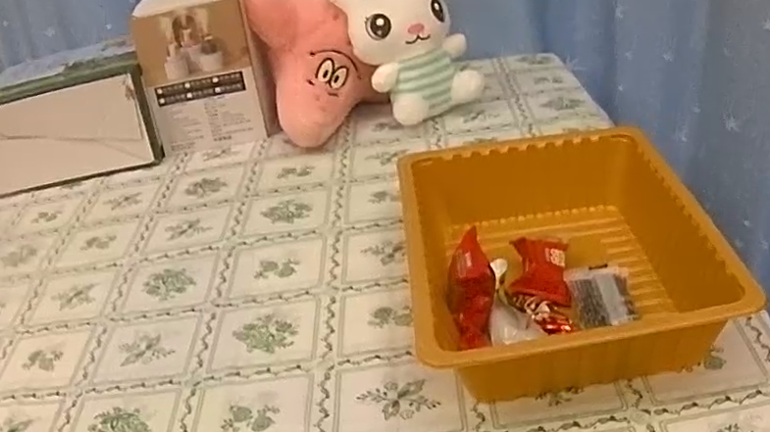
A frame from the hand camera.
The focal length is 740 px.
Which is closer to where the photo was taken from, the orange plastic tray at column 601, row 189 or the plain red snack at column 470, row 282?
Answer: The plain red snack.
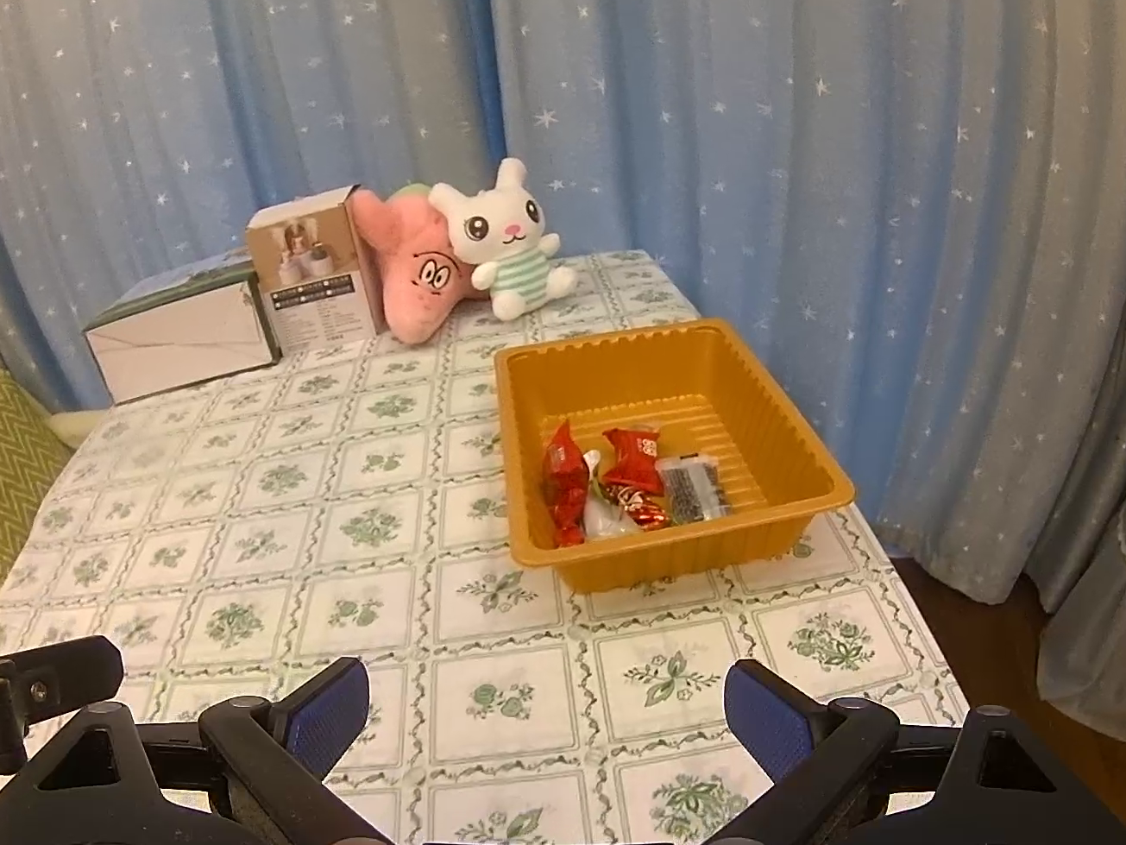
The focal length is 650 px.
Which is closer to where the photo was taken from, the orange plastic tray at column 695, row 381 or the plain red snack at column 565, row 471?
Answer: The plain red snack.
